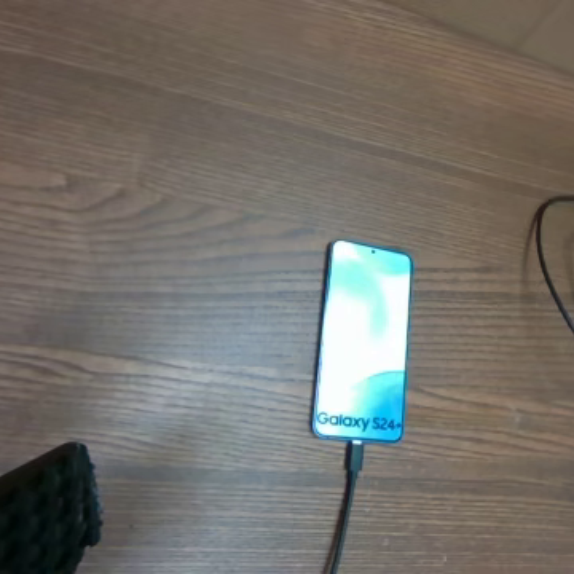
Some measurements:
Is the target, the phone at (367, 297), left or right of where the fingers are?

right

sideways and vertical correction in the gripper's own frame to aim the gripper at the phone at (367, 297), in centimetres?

right: 1.8 centimetres, down: 12.3 centimetres

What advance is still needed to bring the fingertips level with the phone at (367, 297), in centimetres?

31.0 centimetres

